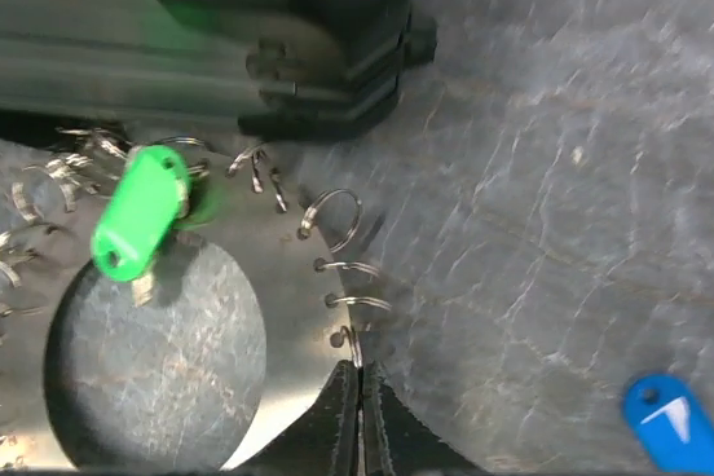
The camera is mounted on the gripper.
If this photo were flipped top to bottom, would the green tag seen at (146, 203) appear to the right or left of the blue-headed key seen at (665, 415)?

Left.

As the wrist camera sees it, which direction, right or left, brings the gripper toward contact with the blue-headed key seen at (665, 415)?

Right.

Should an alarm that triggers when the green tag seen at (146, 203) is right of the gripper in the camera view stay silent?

Yes.

